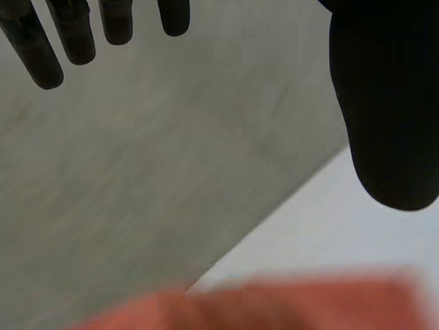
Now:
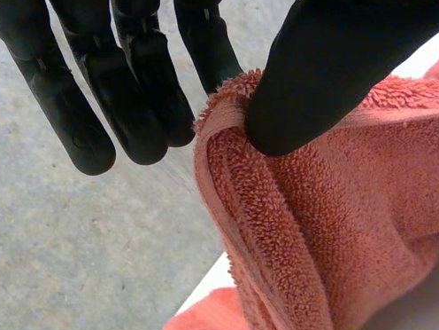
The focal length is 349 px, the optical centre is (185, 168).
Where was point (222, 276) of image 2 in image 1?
[270, 232]
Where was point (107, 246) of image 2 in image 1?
[162, 186]
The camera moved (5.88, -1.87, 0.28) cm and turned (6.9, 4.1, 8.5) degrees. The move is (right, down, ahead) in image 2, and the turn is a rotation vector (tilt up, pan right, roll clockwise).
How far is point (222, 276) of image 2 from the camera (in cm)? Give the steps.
Match in image 1: (270, 232)
Lens distortion: small
Without the rotation = (270, 232) rotated by (-6.9, -4.1, -8.5) degrees = (258, 263)
Parallax in x = 258 - 222 = 36 px
Pixels from centre = 258 - 185 = 73 px
Depth = (focal length * move right - pixels from centre * move ahead) / parallax = (349 * 5.88 - 73 * 0.28) / 36 = (2052.12 - 20.44) / 36 = 2031.68 / 36 = 56.4 cm
